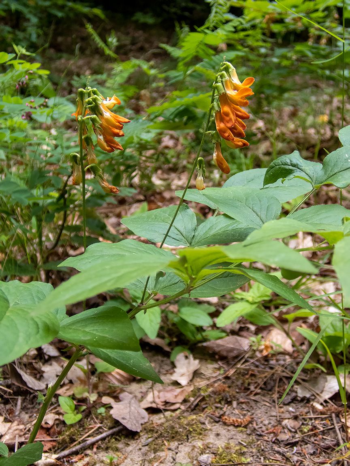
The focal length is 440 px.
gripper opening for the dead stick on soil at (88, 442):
0.6 cm
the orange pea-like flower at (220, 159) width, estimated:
1.1 cm
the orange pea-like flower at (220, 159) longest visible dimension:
3.3 cm
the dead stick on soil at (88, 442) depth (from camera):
47.0 cm
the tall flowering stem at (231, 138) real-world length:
25.1 cm
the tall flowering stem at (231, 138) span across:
4.1 cm
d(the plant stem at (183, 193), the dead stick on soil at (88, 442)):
28.3 cm
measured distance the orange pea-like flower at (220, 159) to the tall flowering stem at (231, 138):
3.3 cm
